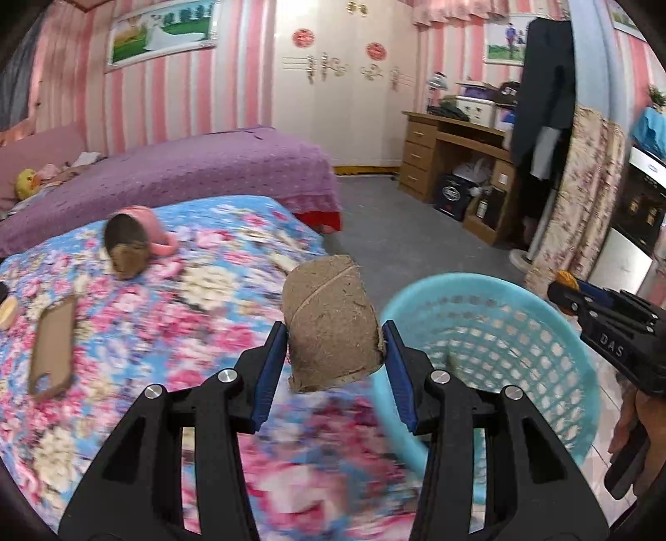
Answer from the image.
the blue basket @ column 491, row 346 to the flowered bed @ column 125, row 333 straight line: 43.1 centimetres
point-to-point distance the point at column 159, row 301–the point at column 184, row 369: 9.3 centimetres
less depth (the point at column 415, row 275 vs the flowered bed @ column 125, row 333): the flowered bed @ column 125, row 333
